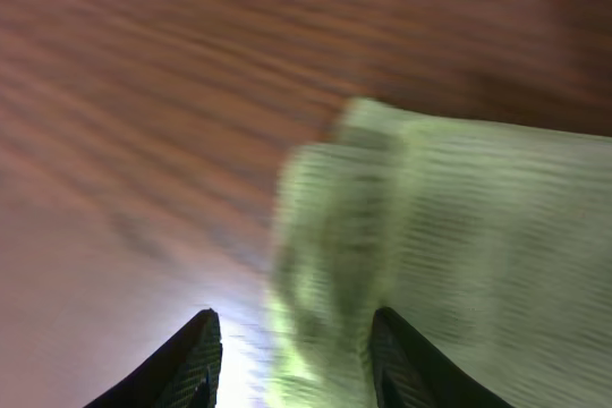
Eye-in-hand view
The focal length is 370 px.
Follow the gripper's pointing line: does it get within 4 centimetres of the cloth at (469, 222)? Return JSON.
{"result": false}
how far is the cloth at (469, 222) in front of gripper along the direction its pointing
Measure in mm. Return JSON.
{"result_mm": 40}
